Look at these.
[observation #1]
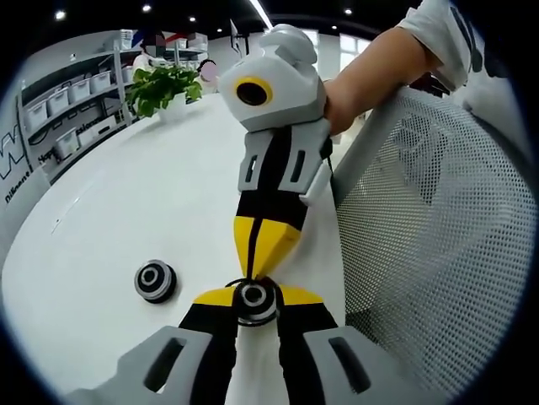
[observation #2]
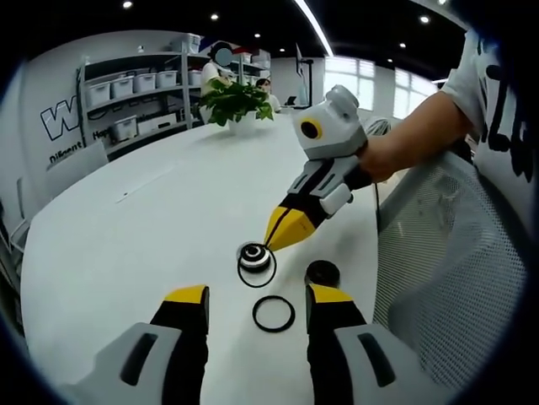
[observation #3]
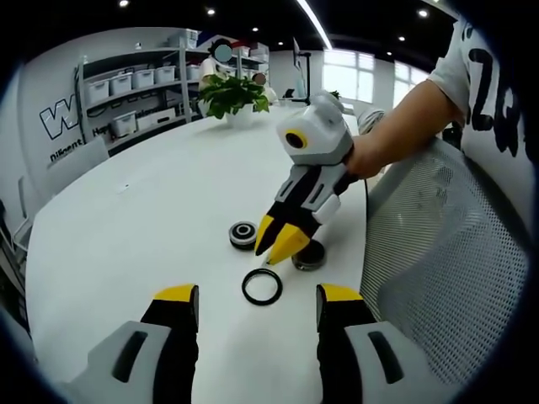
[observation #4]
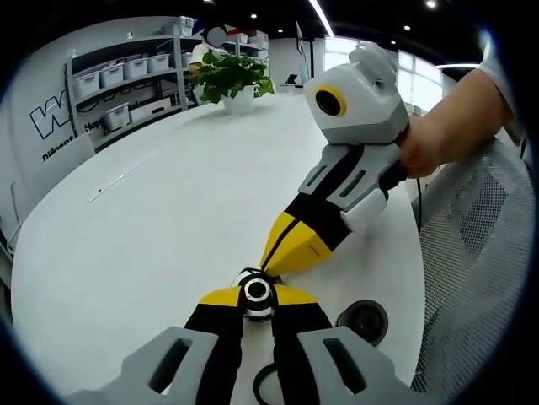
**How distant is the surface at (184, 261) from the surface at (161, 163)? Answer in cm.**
28.1 cm

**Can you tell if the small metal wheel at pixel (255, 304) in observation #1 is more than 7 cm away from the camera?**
Yep

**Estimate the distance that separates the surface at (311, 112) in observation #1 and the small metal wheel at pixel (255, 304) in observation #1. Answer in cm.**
14.5 cm

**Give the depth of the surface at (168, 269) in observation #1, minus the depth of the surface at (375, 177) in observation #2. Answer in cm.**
-6.4 cm

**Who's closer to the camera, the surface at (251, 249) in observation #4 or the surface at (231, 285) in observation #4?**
The surface at (231, 285) in observation #4

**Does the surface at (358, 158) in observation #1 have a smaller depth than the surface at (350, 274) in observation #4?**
Nope

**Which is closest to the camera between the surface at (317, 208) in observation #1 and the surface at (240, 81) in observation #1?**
The surface at (240, 81) in observation #1

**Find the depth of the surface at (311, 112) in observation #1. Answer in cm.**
11.6 cm

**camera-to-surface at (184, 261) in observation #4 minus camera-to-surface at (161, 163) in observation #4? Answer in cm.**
-18.3 cm

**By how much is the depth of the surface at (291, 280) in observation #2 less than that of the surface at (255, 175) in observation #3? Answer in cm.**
20.8 cm

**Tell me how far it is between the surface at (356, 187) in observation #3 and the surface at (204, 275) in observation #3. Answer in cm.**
35.5 cm

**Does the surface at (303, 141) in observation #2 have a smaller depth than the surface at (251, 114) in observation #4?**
Yep

